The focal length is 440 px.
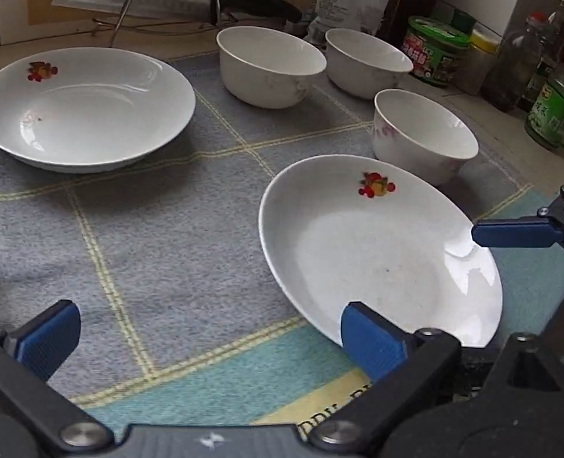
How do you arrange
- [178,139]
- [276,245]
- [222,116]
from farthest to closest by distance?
[222,116] → [178,139] → [276,245]

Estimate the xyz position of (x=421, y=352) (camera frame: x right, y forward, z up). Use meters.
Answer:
(0.032, 0.093, -0.028)

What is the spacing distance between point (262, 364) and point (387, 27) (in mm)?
582

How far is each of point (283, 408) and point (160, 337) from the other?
0.078 meters

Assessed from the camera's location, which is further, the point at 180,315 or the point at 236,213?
the point at 236,213

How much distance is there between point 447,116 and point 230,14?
0.274 metres

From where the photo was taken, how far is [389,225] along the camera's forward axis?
1.115 ft

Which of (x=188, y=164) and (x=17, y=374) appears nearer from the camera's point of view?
(x=17, y=374)

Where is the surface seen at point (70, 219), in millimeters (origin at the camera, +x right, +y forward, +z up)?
(-139, 263, 5)

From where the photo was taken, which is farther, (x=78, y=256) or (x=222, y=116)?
(x=222, y=116)

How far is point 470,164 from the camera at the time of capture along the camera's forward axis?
46.7 cm

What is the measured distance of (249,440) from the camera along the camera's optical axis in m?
0.059

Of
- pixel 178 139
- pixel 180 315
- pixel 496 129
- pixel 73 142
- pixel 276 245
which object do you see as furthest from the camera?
pixel 496 129

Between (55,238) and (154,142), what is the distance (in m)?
0.111

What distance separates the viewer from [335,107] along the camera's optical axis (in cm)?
46.7

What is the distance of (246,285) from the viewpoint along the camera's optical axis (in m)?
0.270

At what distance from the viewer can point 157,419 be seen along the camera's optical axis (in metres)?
0.195

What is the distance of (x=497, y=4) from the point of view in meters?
0.593

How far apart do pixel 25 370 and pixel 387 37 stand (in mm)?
702

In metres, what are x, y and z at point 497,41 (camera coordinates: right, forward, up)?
(0.369, 0.607, 0.296)

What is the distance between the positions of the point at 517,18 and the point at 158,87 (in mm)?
608

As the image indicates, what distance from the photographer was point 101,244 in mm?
257

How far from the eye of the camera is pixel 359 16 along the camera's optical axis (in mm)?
574
